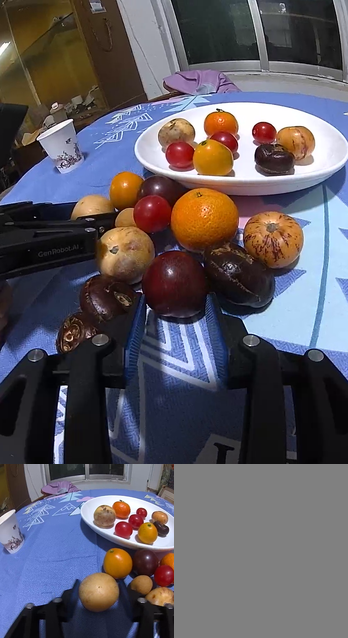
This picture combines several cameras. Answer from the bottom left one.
Input: Compute the norm of the vector from point column 171, row 586 to the blue tablecloth seen at column 45, row 564.
Output: About 0.212 metres apart.
Input: How far into the scene is the red tomato seen at column 163, row 575, counting from the camera?
Output: 0.081 metres from the camera.
Input: Tell me the distance between the camera and the blue tablecloth seen at column 45, row 564.
Output: 0.155 metres, roughly.
Input: Determine the distance from the red tomato seen at column 163, row 575 to the yellow-orange fruit seen at column 117, row 563.
Output: About 0.058 metres, straight-line.
Input: i need the depth for the tan round fruit seen at column 98, row 591
Output: Estimated at 0.087 metres.
Input: Tell me if the yellow-orange fruit seen at column 117, row 563 is beyond 0.06 metres from the camera. (Y/N)
Output: Y
Input: Identify the one closer to the camera: point column 160, row 563 or point column 53, row 570.
Output: Point column 160, row 563 is nearer.
Input: Between point column 27, row 601 and the tan round fruit seen at column 98, row 591, what's the distance?
Output: My estimate is 0.109 metres.
